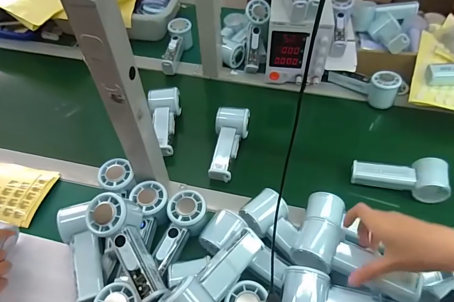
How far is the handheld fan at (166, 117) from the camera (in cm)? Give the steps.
Endpoints: (162, 88), (169, 156)
True size: about 13.3 cm
Size in the image = sqrt((169 - 162)^2 + (156 - 88)^2) = 68 px
Focal length: about 330 px
Distance from the camera = focal length * true size / size in the image = 330 * 13.3 / 68 = 64.5 cm
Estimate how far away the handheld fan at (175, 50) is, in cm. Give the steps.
Endpoints: (182, 17), (172, 75)
True size: about 14.1 cm
Size in the image = sqrt((182 - 172)^2 + (75 - 17)^2) = 59 px
Distance from the camera = focal length * true size / size in the image = 330 * 14.1 / 59 = 78.9 cm
